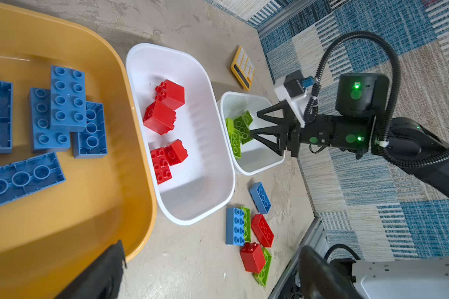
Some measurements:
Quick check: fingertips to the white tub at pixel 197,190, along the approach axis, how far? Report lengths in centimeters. 23.4
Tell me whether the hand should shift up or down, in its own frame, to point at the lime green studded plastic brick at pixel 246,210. down
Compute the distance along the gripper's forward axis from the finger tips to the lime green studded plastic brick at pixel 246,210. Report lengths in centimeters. 28.2
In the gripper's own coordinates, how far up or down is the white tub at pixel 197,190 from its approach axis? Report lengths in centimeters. down by 15.8
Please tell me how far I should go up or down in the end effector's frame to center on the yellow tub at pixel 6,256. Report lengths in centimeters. down by 8.8
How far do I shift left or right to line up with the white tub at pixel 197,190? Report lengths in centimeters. left by 2.2
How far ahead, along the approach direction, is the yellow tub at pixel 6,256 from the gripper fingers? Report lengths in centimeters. 6.5
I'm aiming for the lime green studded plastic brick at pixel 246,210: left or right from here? right
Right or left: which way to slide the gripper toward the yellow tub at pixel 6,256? left
